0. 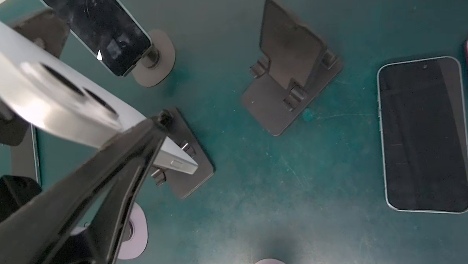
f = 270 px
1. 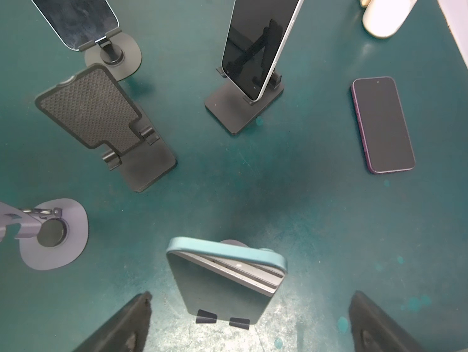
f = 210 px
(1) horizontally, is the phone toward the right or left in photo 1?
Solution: Right.
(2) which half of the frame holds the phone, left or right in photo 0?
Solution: Right.
